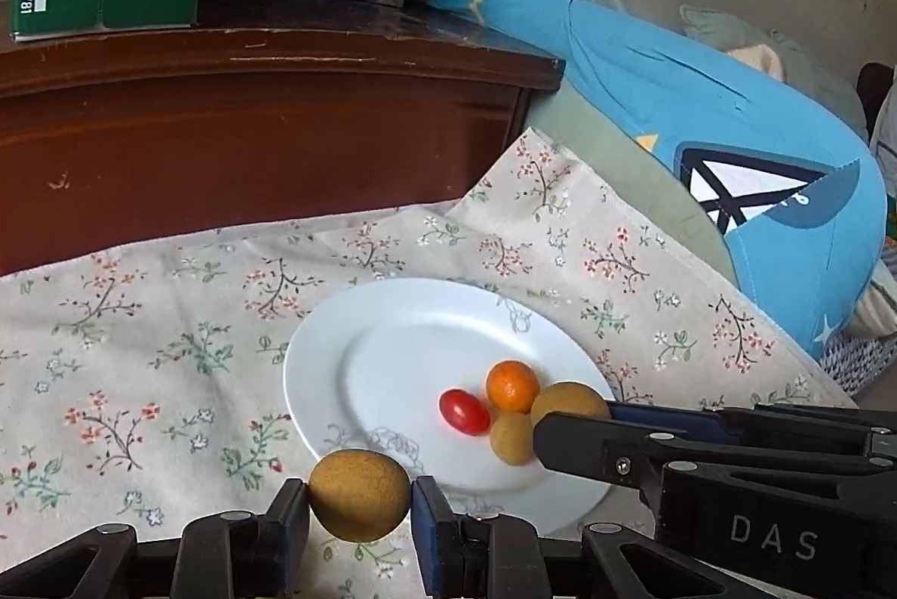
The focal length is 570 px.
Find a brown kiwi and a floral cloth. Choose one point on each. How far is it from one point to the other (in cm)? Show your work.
Brown kiwi: at (359, 495), depth ≈ 14.4 cm
Floral cloth: at (23, 408), depth ≈ 27.6 cm
Gap across the image ≈ 19.1 cm
Depth gap = 27.6 − 14.4 = 13.2 cm
Distance = √(gap across the image² + depth gap²) = √(19.1² + 13.2²) = 23.2 cm
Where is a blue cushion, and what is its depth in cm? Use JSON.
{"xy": [740, 135], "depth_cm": 29.8}
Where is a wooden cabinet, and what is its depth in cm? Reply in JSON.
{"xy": [226, 135], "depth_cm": 35.9}
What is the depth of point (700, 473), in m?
0.11
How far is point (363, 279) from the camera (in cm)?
39.5
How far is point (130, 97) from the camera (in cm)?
30.7
